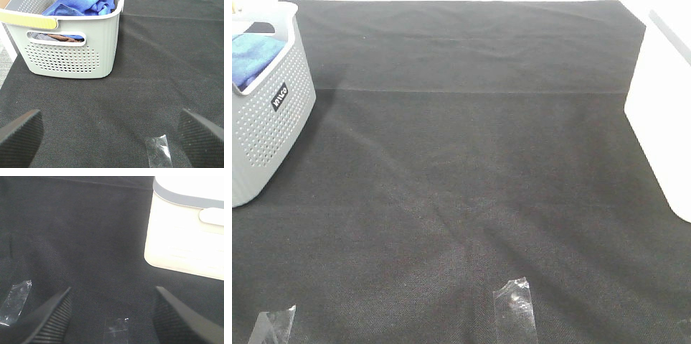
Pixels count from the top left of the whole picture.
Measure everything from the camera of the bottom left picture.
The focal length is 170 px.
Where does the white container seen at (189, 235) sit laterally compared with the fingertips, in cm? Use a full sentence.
Measured sideways from the fingers, the position of the white container seen at (189, 235) is 14 cm to the right.
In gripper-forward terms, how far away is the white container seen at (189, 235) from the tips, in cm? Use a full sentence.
The remaining forward travel before the fingers are even with the white container seen at (189, 235) is 21 cm.
